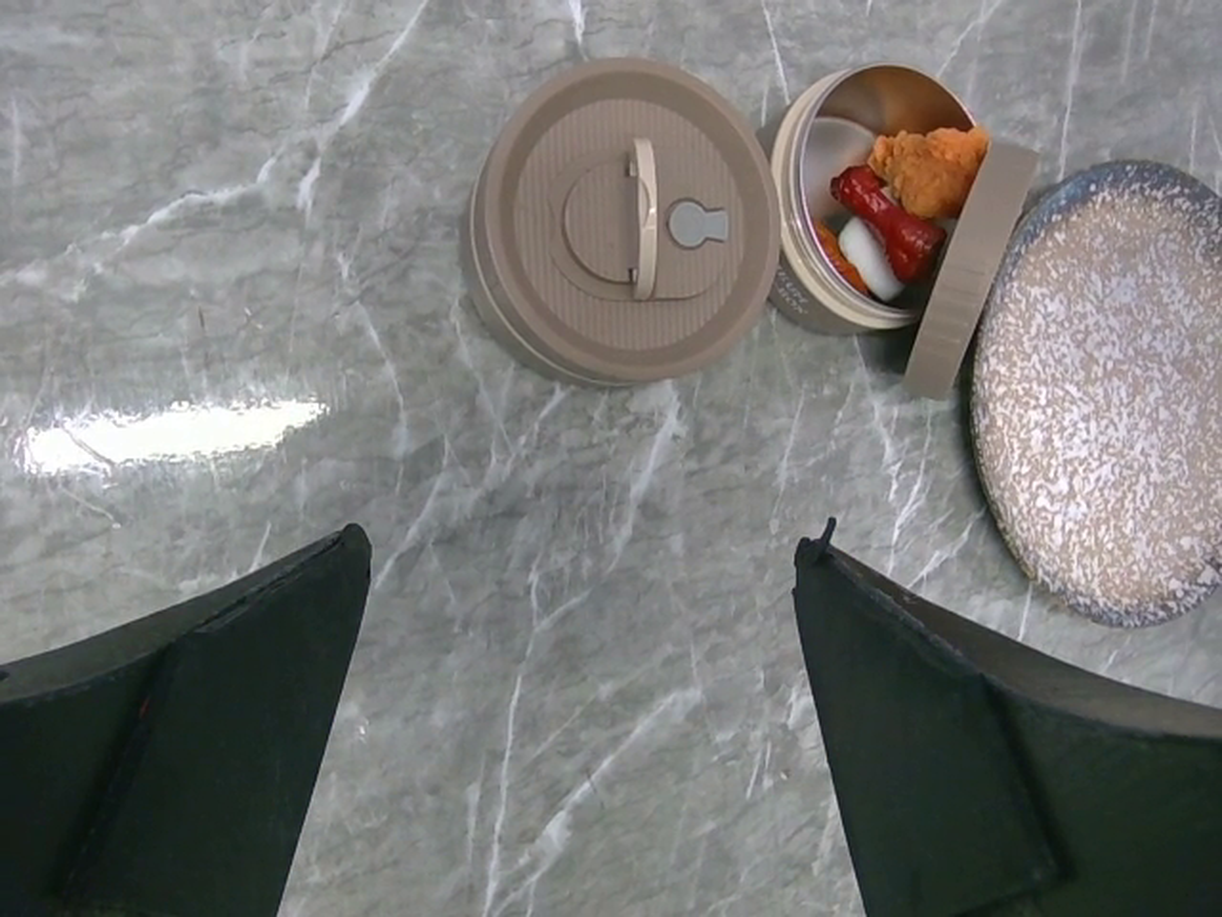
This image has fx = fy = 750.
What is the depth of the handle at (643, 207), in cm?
24.4
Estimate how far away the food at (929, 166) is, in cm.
34.8
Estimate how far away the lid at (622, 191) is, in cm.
26.5
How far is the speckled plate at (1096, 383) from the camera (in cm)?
42.8
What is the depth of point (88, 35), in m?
0.27
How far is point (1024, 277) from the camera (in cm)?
41.3
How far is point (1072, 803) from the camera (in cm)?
6.0
